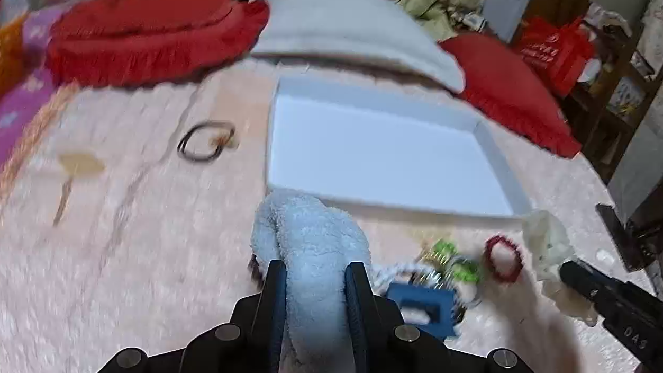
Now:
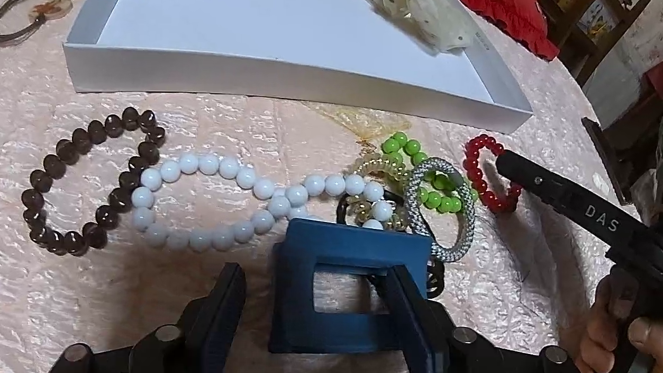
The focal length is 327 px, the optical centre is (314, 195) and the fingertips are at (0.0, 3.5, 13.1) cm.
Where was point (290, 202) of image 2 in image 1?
[388, 275]
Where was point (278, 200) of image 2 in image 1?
[383, 274]
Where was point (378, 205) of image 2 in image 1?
[430, 277]
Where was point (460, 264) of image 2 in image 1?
[475, 310]
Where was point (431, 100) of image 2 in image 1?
[464, 218]
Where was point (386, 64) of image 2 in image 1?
[438, 194]
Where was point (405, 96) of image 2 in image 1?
[447, 218]
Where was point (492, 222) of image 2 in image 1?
[498, 289]
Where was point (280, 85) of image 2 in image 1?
[381, 214]
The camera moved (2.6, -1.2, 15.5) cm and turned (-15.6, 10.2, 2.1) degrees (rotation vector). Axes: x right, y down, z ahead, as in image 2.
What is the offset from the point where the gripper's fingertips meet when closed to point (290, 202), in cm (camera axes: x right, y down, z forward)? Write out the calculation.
In image 1: (388, 275)
Lens distortion: too large to triangulate
Depth by eye ≈ 14.2 cm
Right of the camera = (x - centre x) × depth / focal length = (290 - 314) × 14.2 / 327 = -1.0 cm
Down from the camera = (y - centre y) × depth / focal length = (202 - 195) × 14.2 / 327 = 0.3 cm
Offset = (right, down, depth) - fingertips = (-1.0, 0.3, 14.2) - (0.0, 3.5, 13.1) = (-1.0, -3.2, 1.1) cm
Is that point where the fingertips would close? no
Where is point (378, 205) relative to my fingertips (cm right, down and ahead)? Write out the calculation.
In image 1: (430, 277)
Lens distortion: too large to triangulate
Depth by eye ≈ 14.4 cm
Right of the camera = (x - centre x) × depth / focal length = (378 - 314) × 14.4 / 327 = 2.8 cm
Down from the camera = (y - centre y) × depth / focal length = (205 - 195) × 14.4 / 327 = 0.4 cm
Offset = (right, down, depth) - fingertips = (2.8, 0.4, 14.4) - (0.0, 3.5, 13.1) = (2.8, -3.1, 1.3) cm
Is that point where the fingertips would close? no
